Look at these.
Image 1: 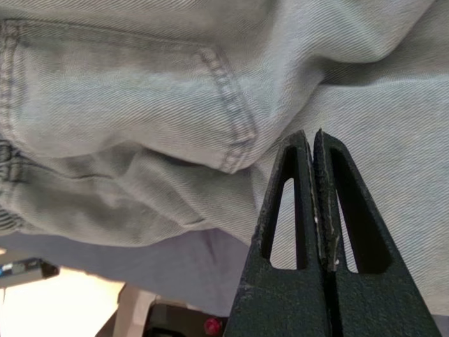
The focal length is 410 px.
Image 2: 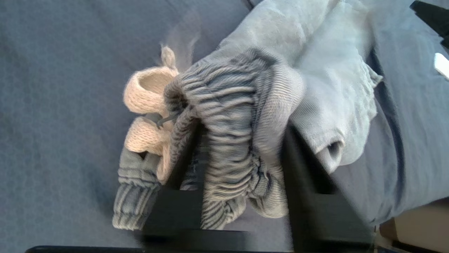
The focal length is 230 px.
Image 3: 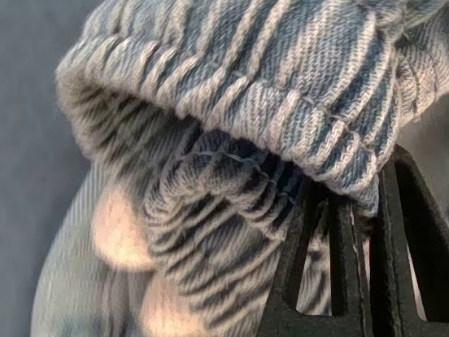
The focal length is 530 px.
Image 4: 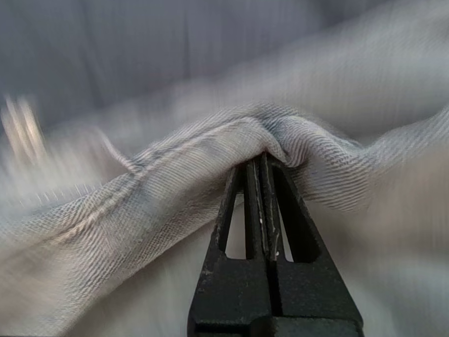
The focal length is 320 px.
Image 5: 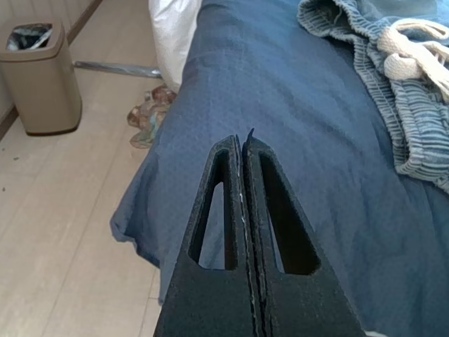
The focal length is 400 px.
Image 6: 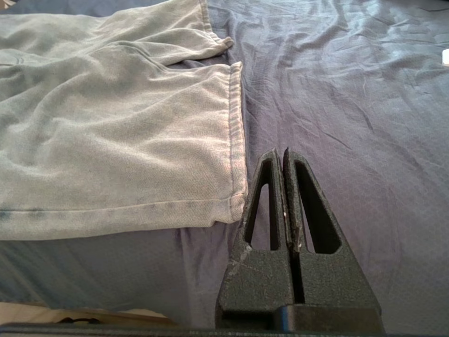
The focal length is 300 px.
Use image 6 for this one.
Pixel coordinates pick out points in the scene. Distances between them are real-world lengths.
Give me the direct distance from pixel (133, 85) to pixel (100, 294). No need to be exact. 0.27 meters
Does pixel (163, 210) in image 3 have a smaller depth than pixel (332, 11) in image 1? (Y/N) Y
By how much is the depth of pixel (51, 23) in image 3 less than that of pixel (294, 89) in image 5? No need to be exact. 0.25 meters
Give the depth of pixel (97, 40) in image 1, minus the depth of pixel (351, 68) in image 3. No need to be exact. 0.14 meters
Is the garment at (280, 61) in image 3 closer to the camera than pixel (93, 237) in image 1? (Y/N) Y
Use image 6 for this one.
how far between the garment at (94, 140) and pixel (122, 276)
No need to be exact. 0.15 meters
